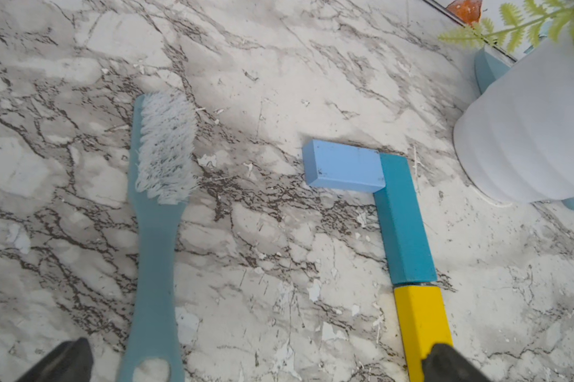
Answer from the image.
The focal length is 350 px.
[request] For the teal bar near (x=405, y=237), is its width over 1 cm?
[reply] yes
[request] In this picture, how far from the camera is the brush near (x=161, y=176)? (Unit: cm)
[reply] 19.6 cm
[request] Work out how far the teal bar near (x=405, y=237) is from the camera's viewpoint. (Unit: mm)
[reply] 250 mm
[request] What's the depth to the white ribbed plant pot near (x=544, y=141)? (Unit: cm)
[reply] 26.2 cm
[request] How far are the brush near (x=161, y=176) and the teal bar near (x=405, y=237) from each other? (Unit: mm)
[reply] 173 mm
